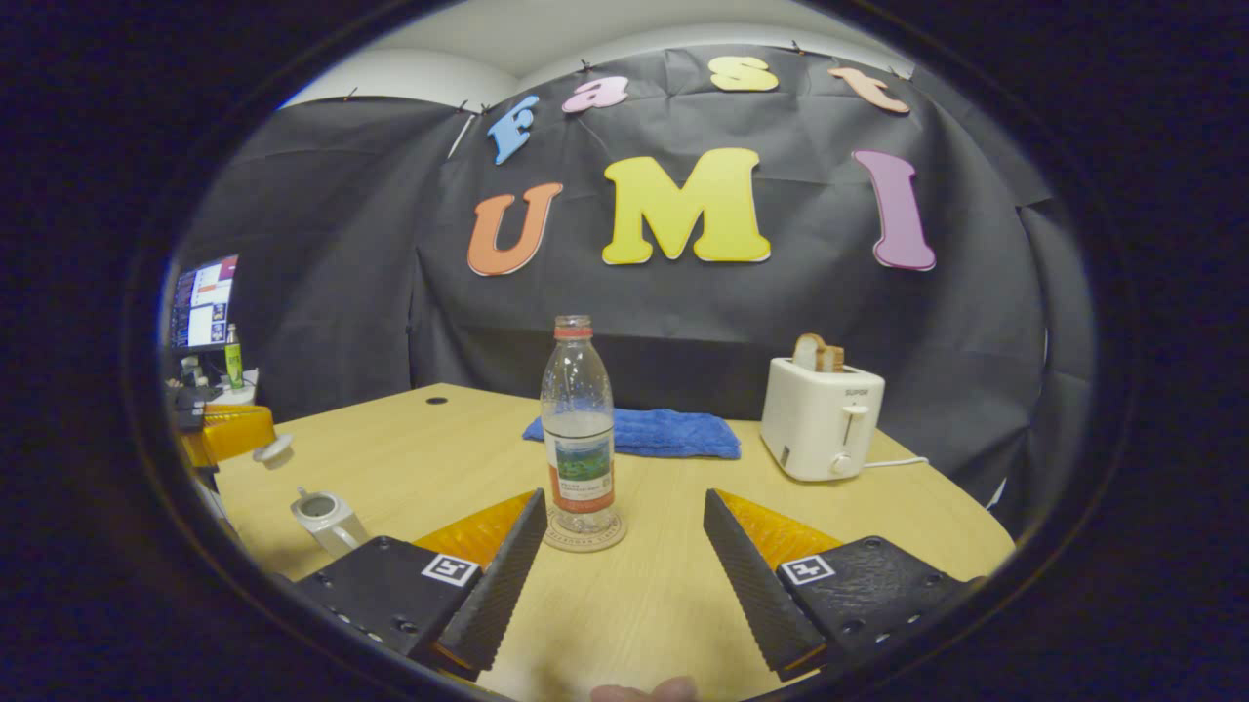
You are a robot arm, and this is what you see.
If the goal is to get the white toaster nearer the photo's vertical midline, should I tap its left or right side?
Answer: right
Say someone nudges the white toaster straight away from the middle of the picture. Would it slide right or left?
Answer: right
